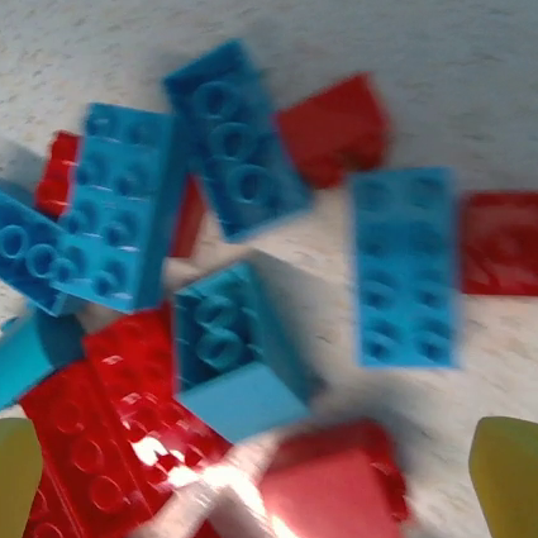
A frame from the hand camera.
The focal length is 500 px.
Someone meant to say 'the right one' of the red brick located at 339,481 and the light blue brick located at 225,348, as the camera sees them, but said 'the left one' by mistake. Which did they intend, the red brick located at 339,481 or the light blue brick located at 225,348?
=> The red brick.
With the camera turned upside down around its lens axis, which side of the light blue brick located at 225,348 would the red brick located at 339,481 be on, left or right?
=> Left.
